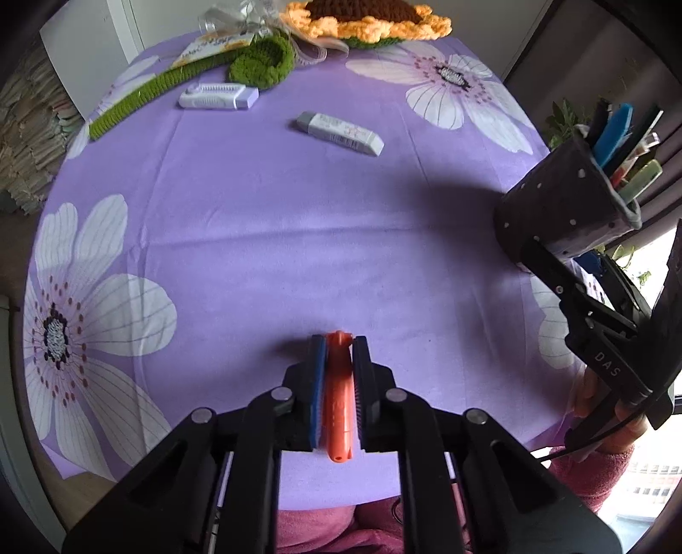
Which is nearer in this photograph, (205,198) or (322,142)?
(205,198)

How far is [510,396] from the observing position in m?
0.14

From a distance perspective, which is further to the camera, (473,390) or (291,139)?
(291,139)

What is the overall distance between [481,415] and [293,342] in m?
0.10

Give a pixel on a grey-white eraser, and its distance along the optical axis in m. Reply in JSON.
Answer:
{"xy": [338, 133], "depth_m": 0.162}

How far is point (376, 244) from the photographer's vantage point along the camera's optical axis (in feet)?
0.50

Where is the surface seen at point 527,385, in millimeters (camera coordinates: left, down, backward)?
(-129, 75, -138)

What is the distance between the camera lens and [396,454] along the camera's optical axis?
119 millimetres

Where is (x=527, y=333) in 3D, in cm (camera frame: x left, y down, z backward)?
(-13.0, 3.8, -14.8)

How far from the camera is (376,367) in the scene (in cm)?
9.7

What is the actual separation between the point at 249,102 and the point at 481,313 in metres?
0.23

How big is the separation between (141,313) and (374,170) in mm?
176

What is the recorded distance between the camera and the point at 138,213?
0.14 metres

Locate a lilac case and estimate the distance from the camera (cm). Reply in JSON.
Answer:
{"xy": [217, 96], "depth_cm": 15.9}

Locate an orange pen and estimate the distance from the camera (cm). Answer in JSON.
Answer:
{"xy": [338, 401], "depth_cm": 11.1}

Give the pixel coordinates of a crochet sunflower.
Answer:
(366, 18)

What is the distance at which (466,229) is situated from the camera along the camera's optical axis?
0.16 m

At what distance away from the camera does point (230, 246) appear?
14.0cm

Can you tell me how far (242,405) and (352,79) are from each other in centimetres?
27.7

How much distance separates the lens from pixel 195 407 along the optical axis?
0.11 metres

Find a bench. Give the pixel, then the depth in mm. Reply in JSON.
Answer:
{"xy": [264, 212], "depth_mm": 148}

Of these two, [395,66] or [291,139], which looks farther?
[395,66]
